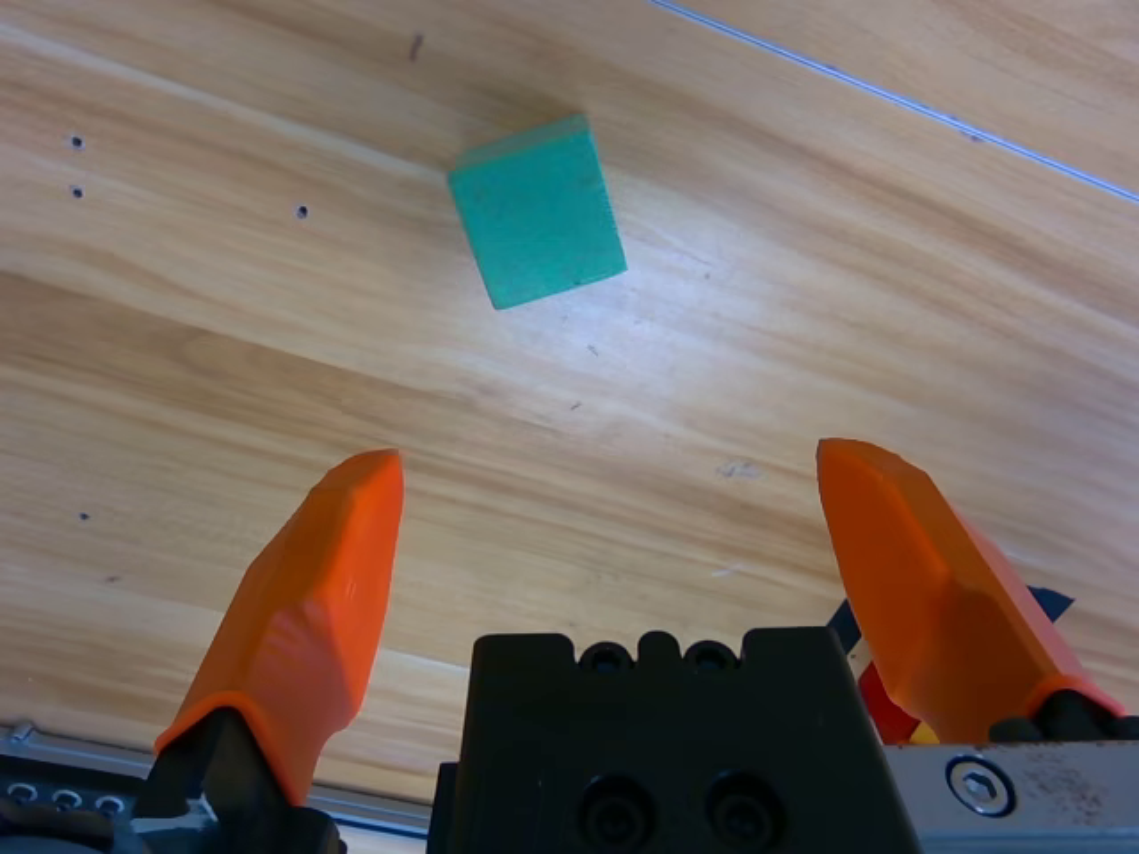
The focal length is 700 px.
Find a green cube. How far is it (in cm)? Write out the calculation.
Position in the image: (534, 210)
Endpoints: (469, 237), (607, 191)
Size in the image = √((607 - 469)² + (237 - 191)²) = 145 px
True size ≈ 3.9 cm
Depth = focal length · true size / size in the image = 700 · 3.9 / 145 = 18.8 cm
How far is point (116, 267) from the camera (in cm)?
23.6
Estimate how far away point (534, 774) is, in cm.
6.5
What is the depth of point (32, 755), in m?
0.35
